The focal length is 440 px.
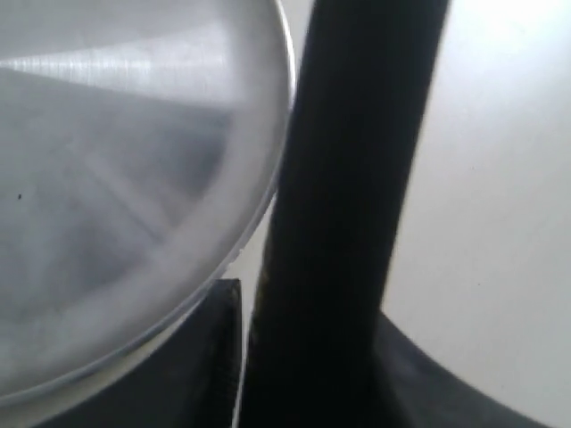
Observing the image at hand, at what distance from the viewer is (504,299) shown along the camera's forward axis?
0.232 metres

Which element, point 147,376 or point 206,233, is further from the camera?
point 206,233

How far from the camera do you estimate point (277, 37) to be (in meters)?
0.213

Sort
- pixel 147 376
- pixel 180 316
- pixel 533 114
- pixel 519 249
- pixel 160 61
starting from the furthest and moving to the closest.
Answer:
pixel 533 114 → pixel 519 249 → pixel 160 61 → pixel 180 316 → pixel 147 376

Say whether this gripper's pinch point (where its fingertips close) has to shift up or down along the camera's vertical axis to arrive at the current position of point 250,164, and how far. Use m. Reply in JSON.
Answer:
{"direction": "up", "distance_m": 0.046}

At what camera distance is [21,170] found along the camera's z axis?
0.578 ft

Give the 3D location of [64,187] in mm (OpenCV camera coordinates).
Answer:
(-88, -3, 179)

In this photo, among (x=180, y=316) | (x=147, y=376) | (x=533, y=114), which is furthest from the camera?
(x=533, y=114)

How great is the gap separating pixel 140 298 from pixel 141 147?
6.4 centimetres

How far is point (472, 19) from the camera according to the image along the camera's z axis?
26.8 centimetres

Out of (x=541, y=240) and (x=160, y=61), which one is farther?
(x=541, y=240)

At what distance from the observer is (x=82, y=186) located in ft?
0.593

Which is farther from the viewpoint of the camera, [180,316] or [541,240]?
[541,240]

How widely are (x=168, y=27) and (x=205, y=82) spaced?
31 millimetres

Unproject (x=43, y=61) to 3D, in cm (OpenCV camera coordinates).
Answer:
(-10.1, -5.6, 18.7)

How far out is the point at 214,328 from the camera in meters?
0.088

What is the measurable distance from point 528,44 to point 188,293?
0.834 ft

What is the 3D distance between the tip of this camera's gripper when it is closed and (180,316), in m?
0.077

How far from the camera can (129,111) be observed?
0.193m

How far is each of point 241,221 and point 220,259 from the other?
1.9 cm

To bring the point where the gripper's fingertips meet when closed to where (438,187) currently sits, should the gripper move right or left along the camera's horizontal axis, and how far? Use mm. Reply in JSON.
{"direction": "right", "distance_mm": 81}

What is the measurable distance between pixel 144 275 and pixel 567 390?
22.4 centimetres

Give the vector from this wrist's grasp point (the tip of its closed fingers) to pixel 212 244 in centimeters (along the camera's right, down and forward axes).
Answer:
(-3.2, -1.0, 7.0)

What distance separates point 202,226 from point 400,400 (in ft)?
0.449

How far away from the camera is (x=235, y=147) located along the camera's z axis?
20.3 centimetres

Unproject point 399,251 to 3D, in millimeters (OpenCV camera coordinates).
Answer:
(58, 29, 220)

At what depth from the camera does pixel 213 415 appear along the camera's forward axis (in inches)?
3.35
